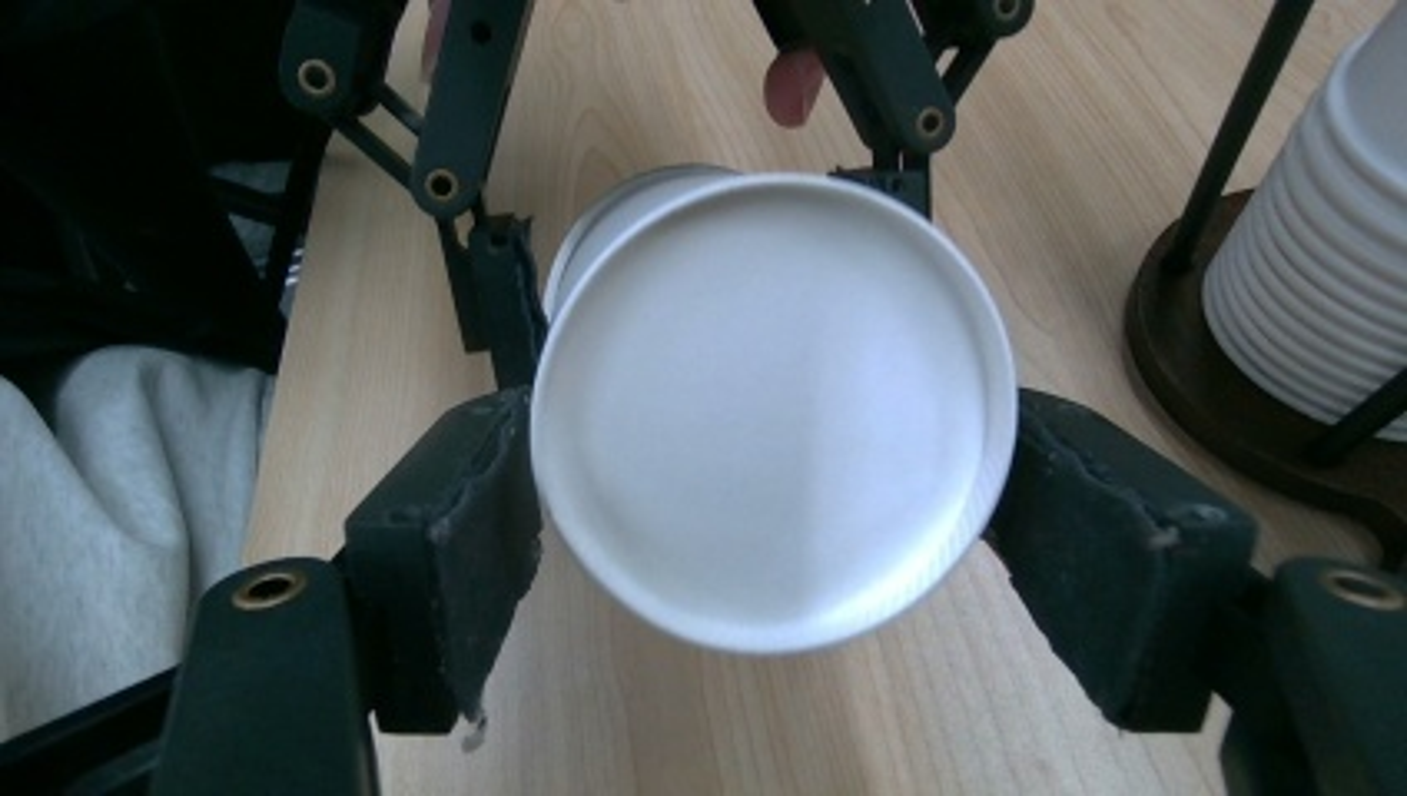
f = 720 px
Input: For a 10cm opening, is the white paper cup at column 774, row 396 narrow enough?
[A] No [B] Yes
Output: [B]
